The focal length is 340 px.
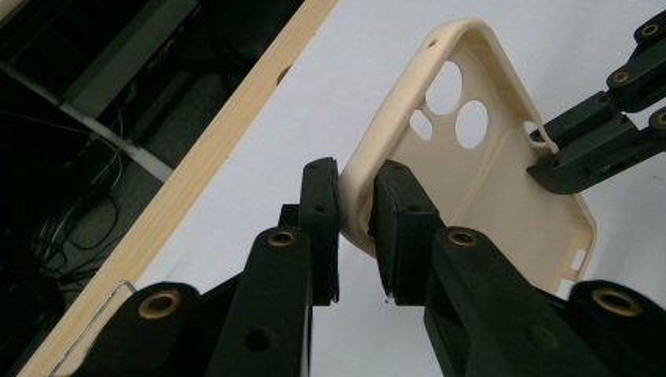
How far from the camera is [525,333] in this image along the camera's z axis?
0.167 feet

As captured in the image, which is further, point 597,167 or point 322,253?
point 597,167

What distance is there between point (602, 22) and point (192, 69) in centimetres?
99.7

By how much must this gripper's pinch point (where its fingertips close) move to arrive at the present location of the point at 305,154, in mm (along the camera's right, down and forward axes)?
(-39, -38, 255)

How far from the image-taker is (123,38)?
53.03 inches

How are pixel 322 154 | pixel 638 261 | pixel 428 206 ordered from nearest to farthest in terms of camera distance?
pixel 428 206, pixel 638 261, pixel 322 154

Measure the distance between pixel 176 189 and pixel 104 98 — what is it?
48.13 inches

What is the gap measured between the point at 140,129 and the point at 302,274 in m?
1.839

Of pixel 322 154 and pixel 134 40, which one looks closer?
pixel 322 154

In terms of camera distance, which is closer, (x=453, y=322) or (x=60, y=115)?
(x=453, y=322)

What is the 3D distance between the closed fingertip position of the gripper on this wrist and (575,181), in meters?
0.103

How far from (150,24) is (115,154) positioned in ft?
2.018

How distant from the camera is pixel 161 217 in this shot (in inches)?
16.98

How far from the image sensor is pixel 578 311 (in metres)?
0.061

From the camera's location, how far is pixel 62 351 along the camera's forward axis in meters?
0.390

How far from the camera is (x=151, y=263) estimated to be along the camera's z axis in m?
0.378

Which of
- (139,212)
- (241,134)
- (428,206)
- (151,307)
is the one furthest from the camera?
(139,212)

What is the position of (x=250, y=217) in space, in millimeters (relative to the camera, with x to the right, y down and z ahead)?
(-86, 30, 355)

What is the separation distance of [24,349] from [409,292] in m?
1.650

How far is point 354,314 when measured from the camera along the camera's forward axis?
0.272m

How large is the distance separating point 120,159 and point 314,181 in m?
1.762

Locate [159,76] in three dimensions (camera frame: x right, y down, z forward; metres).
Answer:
(-0.919, -0.598, 1.798)

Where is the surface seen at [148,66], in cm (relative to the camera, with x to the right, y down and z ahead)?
(-97.3, -64.4, 178.7)

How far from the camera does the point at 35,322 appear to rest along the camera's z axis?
1.209m

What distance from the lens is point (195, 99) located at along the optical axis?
157.8 cm

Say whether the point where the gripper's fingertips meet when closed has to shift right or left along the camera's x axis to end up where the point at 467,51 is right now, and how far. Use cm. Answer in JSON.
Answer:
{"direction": "right", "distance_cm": 4.5}

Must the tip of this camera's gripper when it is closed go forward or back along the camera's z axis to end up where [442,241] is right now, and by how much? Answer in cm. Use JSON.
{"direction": "back", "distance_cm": 3.6}
